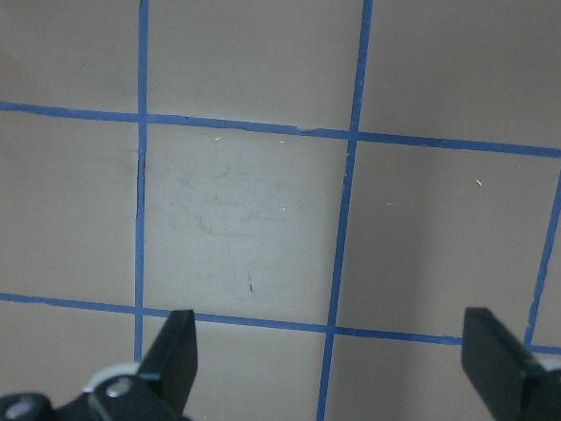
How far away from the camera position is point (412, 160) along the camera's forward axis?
1.630 feet

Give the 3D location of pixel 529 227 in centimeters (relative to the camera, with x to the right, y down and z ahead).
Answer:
(28.7, 2.0, 50.3)

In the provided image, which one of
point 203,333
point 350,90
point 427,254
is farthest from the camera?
point 203,333

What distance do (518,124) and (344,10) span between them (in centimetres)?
22.7

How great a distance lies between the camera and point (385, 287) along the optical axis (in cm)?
53.1

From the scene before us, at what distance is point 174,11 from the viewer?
483 millimetres

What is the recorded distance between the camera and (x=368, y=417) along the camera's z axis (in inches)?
22.44

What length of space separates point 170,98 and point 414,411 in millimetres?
488

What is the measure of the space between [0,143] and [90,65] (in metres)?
0.145

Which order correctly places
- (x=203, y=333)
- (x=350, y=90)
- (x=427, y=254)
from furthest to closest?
(x=203, y=333) → (x=427, y=254) → (x=350, y=90)

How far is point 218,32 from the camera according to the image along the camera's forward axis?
484 mm

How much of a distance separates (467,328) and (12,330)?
0.607 m

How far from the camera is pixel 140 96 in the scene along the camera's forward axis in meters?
0.505

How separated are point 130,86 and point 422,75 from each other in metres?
0.323

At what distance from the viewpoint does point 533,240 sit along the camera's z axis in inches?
19.93

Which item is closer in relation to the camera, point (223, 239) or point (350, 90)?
point (350, 90)

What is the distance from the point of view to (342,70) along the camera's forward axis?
1.583 ft

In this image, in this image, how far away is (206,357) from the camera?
22.37 inches

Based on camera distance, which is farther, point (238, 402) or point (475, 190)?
point (238, 402)

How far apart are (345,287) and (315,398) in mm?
156

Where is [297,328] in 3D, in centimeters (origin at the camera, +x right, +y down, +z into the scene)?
(2.1, 14.6, 55.1)

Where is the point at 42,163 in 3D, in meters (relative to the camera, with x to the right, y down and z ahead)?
(-0.278, -0.055, 0.530)

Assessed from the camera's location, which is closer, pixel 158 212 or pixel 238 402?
pixel 158 212
